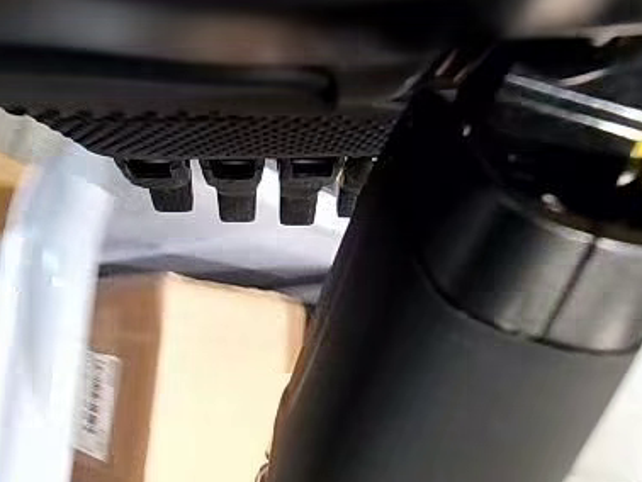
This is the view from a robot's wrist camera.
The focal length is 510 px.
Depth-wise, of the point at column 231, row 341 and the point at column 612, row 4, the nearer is the point at column 612, row 4.
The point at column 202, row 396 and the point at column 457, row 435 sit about 29.5 centimeters from each other.
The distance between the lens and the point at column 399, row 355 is 6.1 centimeters.
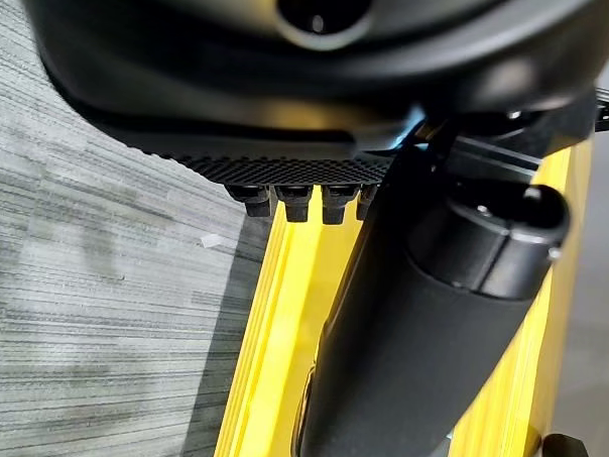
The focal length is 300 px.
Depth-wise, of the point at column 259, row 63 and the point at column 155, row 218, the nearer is the point at column 259, row 63.
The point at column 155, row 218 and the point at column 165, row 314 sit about 19.2 centimeters from each other.
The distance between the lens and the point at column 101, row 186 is 54.3 centimeters.
